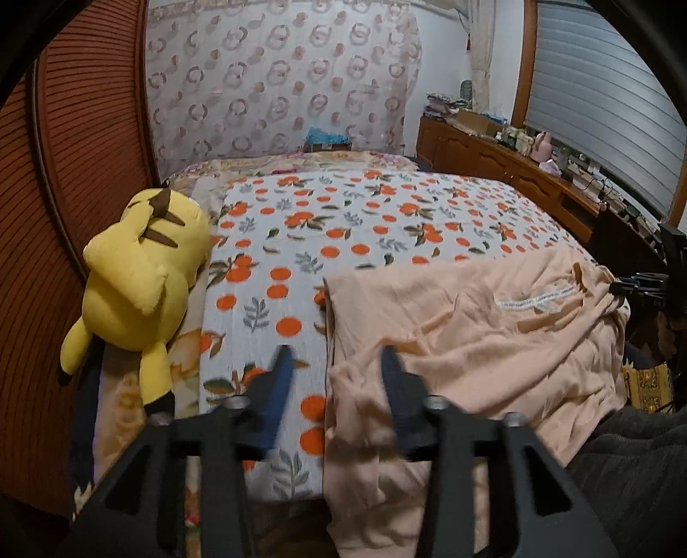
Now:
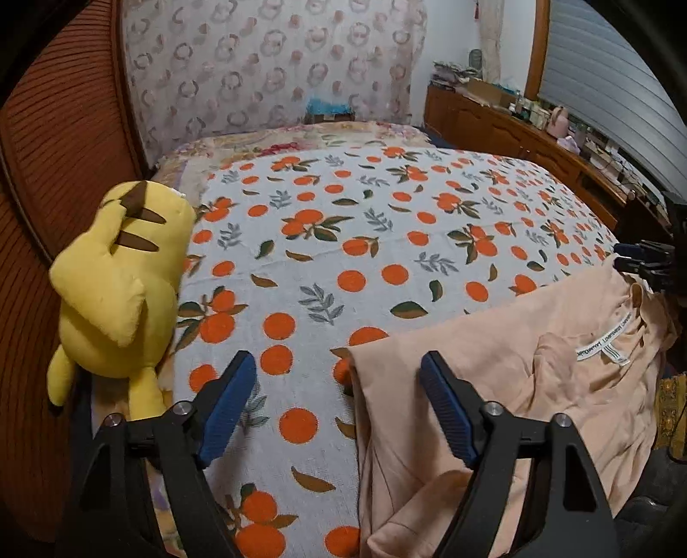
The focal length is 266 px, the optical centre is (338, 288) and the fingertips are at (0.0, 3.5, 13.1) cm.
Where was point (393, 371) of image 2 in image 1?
[349, 287]
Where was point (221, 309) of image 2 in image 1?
[241, 264]
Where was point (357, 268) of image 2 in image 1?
[334, 245]
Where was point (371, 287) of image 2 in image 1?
[343, 255]
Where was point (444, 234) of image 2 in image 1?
[401, 228]
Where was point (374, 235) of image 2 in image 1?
[348, 227]
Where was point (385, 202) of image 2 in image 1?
[360, 208]
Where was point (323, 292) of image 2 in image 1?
[310, 257]
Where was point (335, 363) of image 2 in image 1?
[315, 294]
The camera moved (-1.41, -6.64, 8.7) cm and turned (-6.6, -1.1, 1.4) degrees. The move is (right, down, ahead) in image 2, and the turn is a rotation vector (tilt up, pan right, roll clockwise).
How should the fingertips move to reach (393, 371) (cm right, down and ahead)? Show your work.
In image 1: (349, 287)
Lens distortion: small
Without the rotation = (349, 287) rotated by (6.6, 1.1, -1.4) degrees = (354, 256)
Disparity in y = 256 − 371 = -115 px
Pixels from centre = 256 − 288 = -32 px
Depth = (focal length × move down − pixels from centre × move ahead) / disparity = (266 × (-6.64) − (-32) × 8.7) / (-115) = (-1766.24 − (-278.4)) / (-115) = -1487.84 / (-115) = 12.9 cm
Right of the camera ≈ 2.8 cm
Down from the camera ≈ 4.3 cm
From the fingertips = (right, down, depth) − fingertips = (2.8, 4.3, 12.9) − (0.0, 3.5, 13.1) = (2.8, 0.8, -0.2) cm
Between the fingers? maybe
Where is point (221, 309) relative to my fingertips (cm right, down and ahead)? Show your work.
In image 1: (241, 264)
Lens distortion: small
Without the rotation = (241, 264) rotated by (6.6, 1.1, -1.4) degrees = (244, 235)
Disparity in y = 235 − 309 = -74 px
Pixels from centre = 235 − 288 = -53 px
Depth = (focal length × move down − pixels from centre × move ahead) / disparity = (266 × (-6.64) − (-53) × 8.7) / (-74) = (-1766.24 − (-461.1)) / (-74) = -1305.14 / (-74) = 17.6 cm
Right of the camera ≈ -8.4 cm
Down from the camera ≈ 1.5 cm
From the fingertips = (right, down, depth) − fingertips = (-8.4, 1.5, 17.6) − (0.0, 3.5, 13.1) = (-8.4, -2.0, 4.5) cm
Between the fingers? no
